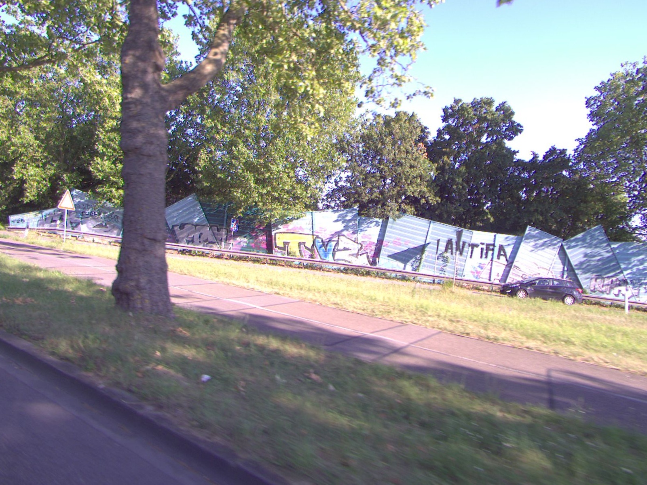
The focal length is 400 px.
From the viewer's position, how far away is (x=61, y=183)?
31.7 metres

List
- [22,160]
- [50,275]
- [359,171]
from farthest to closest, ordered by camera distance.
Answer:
[22,160] > [359,171] > [50,275]

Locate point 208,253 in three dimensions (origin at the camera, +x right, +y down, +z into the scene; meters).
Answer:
(-8.60, 0.81, 30.53)

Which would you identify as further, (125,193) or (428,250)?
(428,250)

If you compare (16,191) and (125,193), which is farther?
(16,191)

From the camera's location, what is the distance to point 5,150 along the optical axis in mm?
33748

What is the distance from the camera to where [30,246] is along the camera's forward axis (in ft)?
63.3

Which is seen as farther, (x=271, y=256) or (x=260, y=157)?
(x=260, y=157)

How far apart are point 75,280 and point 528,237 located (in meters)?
27.2

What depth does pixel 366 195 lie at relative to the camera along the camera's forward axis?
30350mm

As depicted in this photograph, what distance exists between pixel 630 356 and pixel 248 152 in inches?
1024

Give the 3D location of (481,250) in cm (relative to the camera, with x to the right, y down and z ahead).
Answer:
(1138, 57, 2827)

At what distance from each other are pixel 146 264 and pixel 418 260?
2503 centimetres

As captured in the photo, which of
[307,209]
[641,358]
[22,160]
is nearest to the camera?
[641,358]

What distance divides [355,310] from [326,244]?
19270 mm

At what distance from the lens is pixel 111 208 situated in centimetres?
3186

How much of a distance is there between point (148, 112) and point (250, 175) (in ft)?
69.9

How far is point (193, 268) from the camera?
52.9 feet

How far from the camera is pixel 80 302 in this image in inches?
283

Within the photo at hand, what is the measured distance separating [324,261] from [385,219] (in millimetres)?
7130

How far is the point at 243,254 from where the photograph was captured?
28.9m

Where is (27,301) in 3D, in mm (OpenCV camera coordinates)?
(-4313, 839, 6029)

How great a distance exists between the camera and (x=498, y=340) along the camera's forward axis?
8235mm
